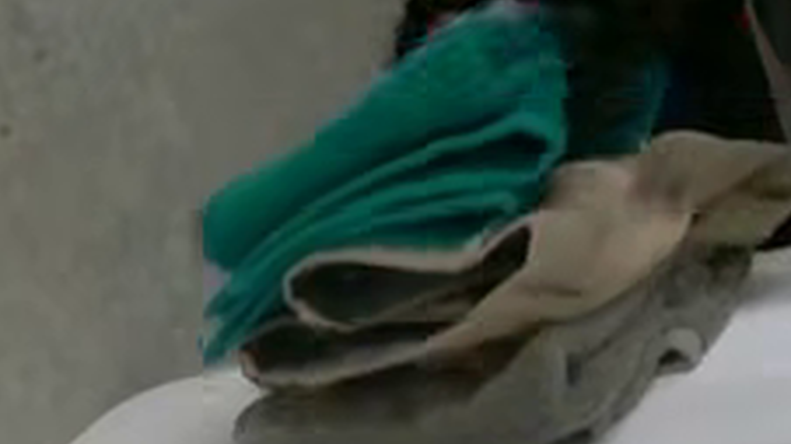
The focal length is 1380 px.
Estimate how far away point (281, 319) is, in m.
0.644
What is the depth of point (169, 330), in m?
1.050
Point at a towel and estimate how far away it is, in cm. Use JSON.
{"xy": [449, 152], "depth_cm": 58.1}
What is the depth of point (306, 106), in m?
1.271
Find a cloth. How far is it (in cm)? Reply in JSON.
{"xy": [558, 386], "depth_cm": 57.3}
